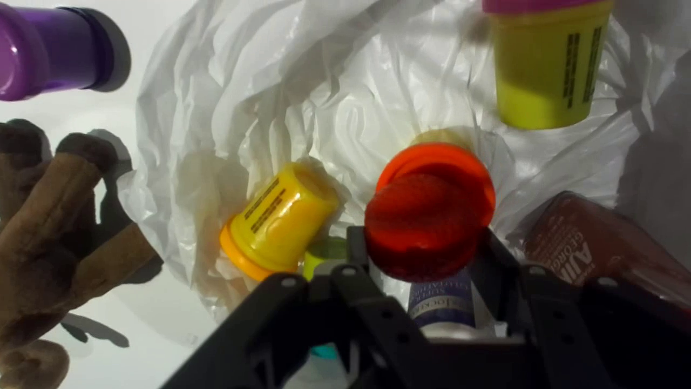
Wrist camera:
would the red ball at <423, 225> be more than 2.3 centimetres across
yes
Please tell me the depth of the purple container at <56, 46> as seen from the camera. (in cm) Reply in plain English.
Approximately 20.1 centimetres.
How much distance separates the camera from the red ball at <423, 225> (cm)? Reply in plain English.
Maybe 14.3 centimetres.
